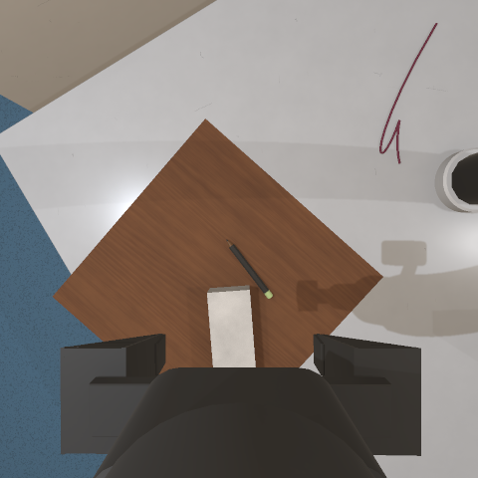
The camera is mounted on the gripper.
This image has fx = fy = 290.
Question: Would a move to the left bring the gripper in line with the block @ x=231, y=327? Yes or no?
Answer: Yes

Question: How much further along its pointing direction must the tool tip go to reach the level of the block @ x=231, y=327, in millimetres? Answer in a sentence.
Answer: The forward offset of the block @ x=231, y=327 from the gripper's fingertips along the gripper's axis is 247 millimetres.

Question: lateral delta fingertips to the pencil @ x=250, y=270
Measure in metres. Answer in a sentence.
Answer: Seen from the wrist camera, the pencil @ x=250, y=270 is offset from the fingertips by 0.017 metres to the right.

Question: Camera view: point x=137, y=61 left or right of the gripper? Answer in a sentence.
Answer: To reach point x=137, y=61, the hand has to go left.

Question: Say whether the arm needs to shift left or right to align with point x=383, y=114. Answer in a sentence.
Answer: With respect to the fingers, point x=383, y=114 is located on the right.

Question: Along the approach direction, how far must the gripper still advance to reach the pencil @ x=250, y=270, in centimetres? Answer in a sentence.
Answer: The fingertips would draw even with the pencil @ x=250, y=270 after a forward move of 26.8 centimetres.

